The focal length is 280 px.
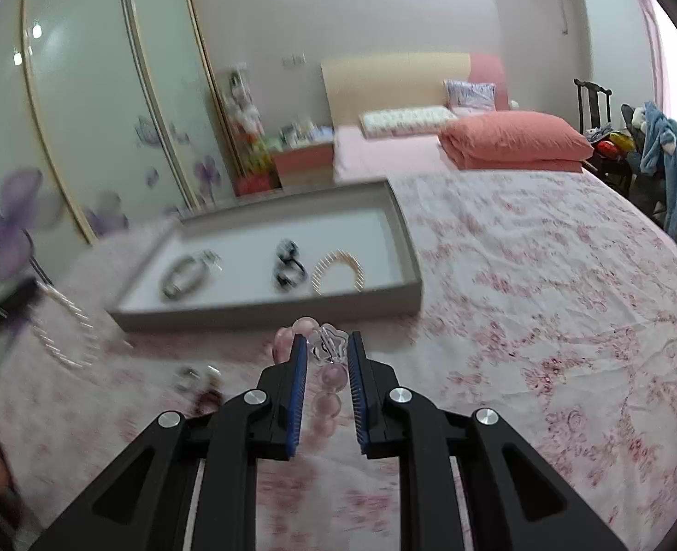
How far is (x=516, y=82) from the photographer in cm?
164.5

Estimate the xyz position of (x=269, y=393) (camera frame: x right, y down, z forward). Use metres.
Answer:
(-0.021, 0.036, 0.079)

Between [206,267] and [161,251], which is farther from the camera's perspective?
[161,251]

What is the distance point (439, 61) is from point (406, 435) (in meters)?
2.390

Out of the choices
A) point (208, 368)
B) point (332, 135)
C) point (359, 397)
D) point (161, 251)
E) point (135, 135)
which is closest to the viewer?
point (359, 397)

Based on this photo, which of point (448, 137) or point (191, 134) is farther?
point (191, 134)

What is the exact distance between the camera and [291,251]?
0.304 meters

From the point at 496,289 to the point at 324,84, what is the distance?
220.2cm

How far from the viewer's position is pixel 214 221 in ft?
1.291

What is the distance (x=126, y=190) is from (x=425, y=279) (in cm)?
140.6

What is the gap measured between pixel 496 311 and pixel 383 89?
214.1 cm

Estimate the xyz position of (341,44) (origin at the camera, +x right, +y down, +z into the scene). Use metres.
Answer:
(0.044, -1.728, 1.624)

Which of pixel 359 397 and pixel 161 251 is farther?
pixel 161 251

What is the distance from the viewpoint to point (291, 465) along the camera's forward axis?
0.475 ft

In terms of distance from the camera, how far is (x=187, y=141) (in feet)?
4.926

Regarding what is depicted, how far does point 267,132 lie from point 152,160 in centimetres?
111.2

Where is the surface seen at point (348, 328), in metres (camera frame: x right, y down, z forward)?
(0.008, 0.042, 0.222)

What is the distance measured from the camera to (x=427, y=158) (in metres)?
1.310

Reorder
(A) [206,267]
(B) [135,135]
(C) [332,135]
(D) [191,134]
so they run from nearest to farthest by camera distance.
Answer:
1. (A) [206,267]
2. (B) [135,135]
3. (D) [191,134]
4. (C) [332,135]

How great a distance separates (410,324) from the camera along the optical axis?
8.51 inches

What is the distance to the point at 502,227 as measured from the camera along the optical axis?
0.289 metres

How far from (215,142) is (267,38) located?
951 millimetres

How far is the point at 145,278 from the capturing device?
313 mm
